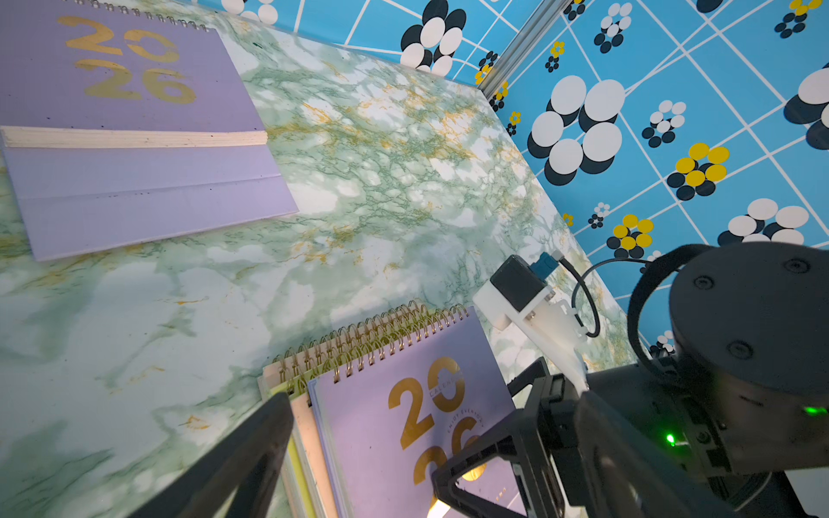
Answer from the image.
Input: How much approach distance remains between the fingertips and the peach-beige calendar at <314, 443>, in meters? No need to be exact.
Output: 0.04 m
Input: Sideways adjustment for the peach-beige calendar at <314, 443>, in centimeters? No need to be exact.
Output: 6 cm left
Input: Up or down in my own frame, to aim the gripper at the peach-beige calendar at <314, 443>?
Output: down
